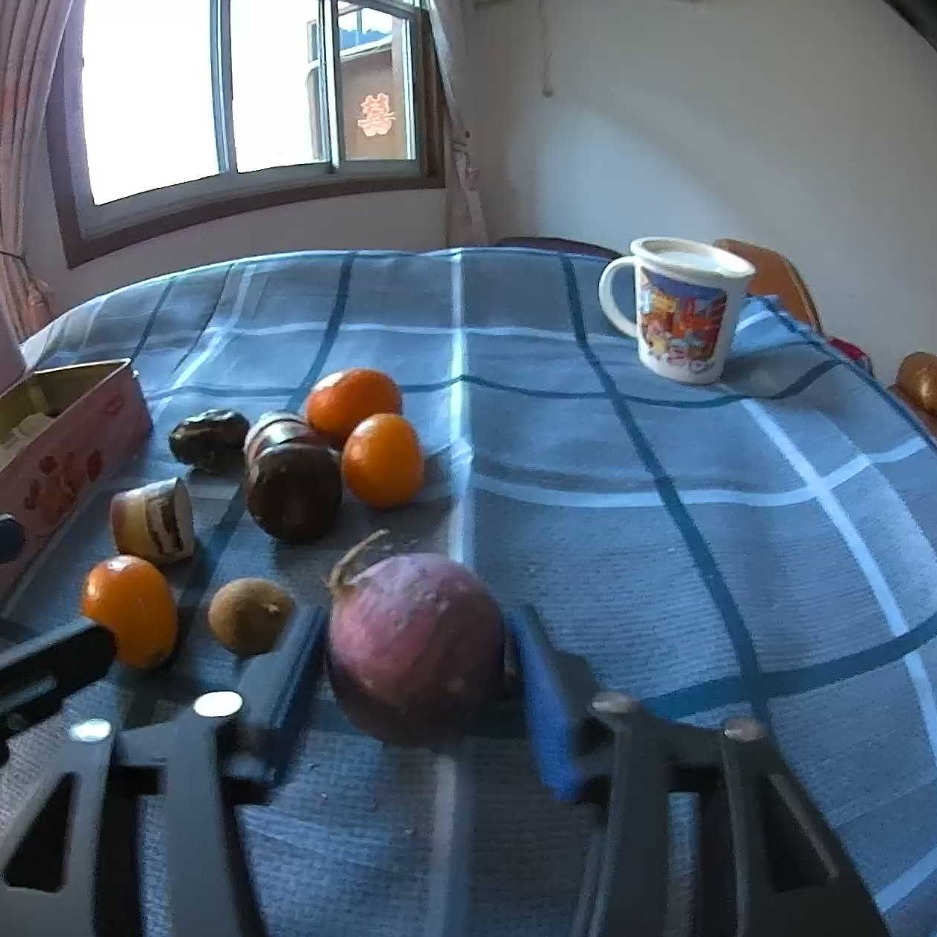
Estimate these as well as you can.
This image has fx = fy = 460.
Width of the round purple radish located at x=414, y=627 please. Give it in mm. 41 mm
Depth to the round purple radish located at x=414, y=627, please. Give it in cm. 9.6 cm
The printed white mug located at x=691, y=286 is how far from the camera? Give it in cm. 24.2 cm
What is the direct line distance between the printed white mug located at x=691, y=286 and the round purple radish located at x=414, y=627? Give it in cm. 29.2 cm
